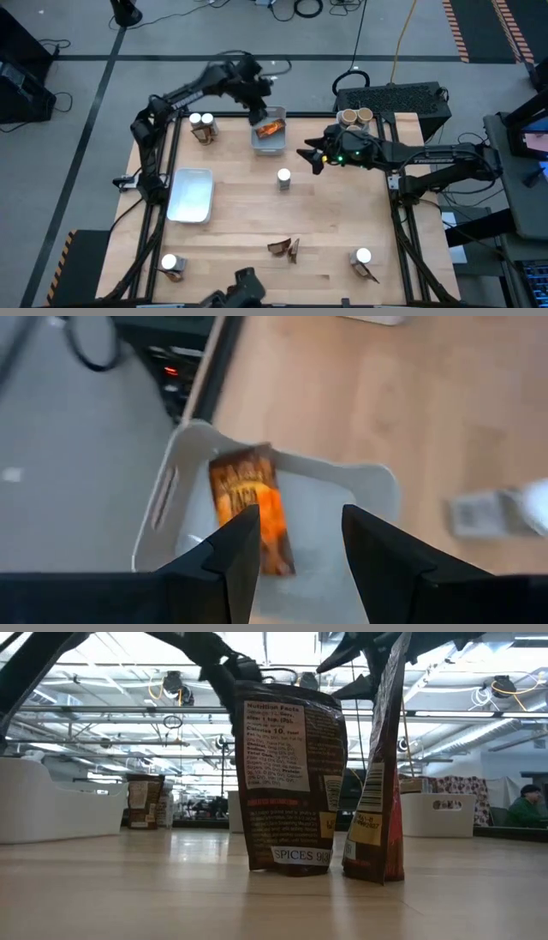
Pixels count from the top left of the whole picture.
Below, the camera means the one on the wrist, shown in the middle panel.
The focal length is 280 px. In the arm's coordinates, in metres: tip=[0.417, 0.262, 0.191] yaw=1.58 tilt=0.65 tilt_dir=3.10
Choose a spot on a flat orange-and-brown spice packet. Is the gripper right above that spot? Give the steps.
Flat orange-and-brown spice packet: at (270, 506)
Spot straight below the gripper: (282, 542)
Gap right in the picture ≈ -0.012 m
Gap up in the picture ≈ 0.032 m
Picture right, in the arm's axes = (cos(yaw), sin(yaw)) = (cos(1.58), sin(1.58)) = (-0.009, 1.000)
Picture up, in the arm's axes = (-sin(yaw), cos(yaw)) = (-1.000, -0.009)
Move = gap right × picture right + gap up × picture up = -0.012 × (-0.009, 1.000) + 0.032 × (-1.000, -0.009) = (-0.032, -0.012) m
Goal = tip + move = (0.417, 0.262) + (-0.032, -0.012) = (0.385, 0.250) m
Length of the move = √((-0.032)² + (-0.012)²) = 0.034 m
Lined up (within 0.02 m)? 0.034 ≥ 0.02, so no
